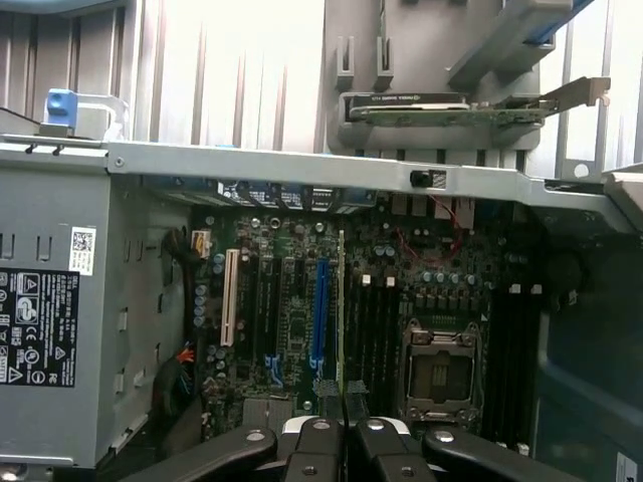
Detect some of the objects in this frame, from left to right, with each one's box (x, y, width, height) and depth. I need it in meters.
- computer motherboard: [192, 195, 340, 244]; 0.364 m
- gray plastic shroud: [323, 0, 218, 154]; 0.372 m

